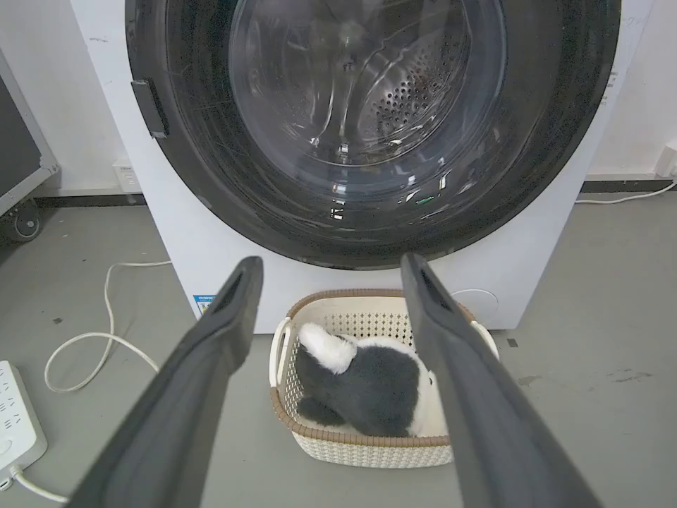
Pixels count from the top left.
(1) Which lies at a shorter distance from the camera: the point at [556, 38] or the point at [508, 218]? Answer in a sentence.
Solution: The point at [556, 38] sits closer.
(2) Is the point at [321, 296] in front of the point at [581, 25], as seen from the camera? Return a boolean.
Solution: false
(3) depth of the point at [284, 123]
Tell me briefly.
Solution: 17.8 inches or so.
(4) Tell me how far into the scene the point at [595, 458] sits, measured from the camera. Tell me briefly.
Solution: Estimated at 20.3 inches.
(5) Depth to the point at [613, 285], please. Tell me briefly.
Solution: Looks like 30.9 inches.
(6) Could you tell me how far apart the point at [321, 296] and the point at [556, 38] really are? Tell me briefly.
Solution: Straight line: 17.9 inches.
